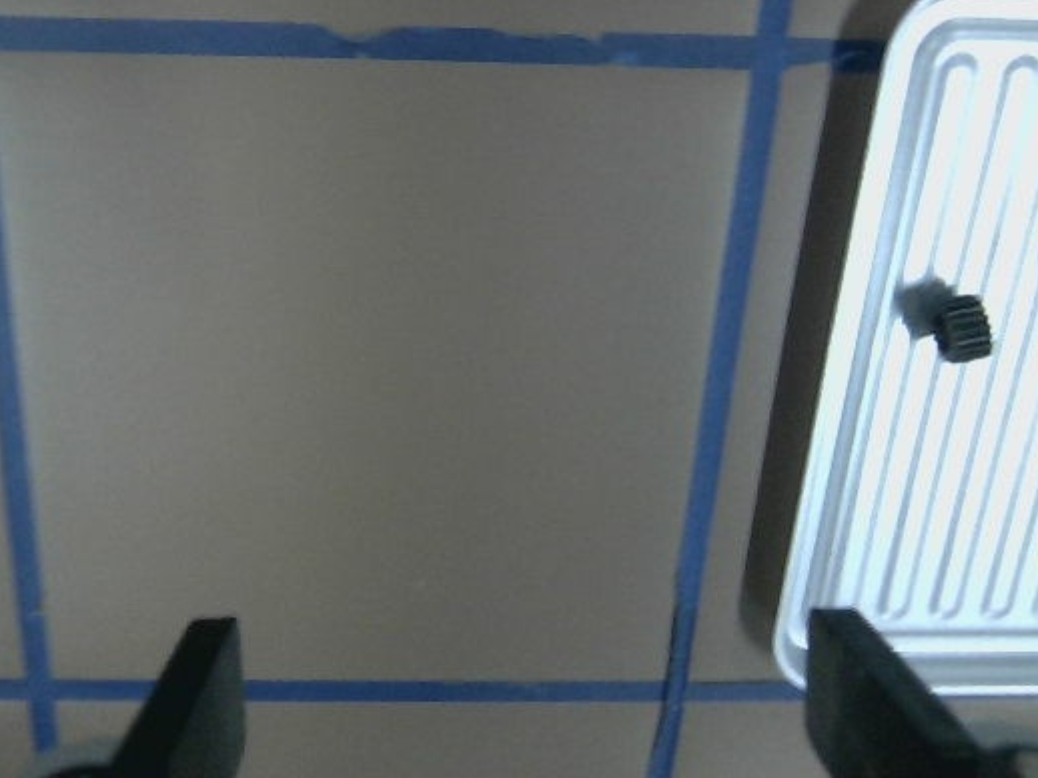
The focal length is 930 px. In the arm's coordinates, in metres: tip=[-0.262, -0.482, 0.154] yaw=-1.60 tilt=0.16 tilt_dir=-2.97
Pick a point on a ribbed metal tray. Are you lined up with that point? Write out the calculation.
Ribbed metal tray: at (940, 512)
Spot straight below the gripper: (468, 338)
Error right in the picture ≈ 0.174 m
Error up in the picture ≈ -0.073 m
Picture right, in the arm's axes = (cos(yaw), sin(yaw)) = (cos(-1.60), sin(-1.60)) = (-0.029, -1.000)
Picture up, in the arm's axes = (-sin(yaw), cos(yaw)) = (1.000, -0.029)
Move = error right · picture right + error up · picture up = 0.174 · (-0.029, -1.000) + (-0.073) · (1.000, -0.029) = (-0.078, -0.172) m
New position = tip + move = (-0.262, -0.482) + (-0.078, -0.172) = (-0.340, -0.654) m
Length of the move = √((-0.078)² + (-0.172)²) = 0.189 m
Lined up (within 0.02 m)? 0.189 ≥ 0.02, so no
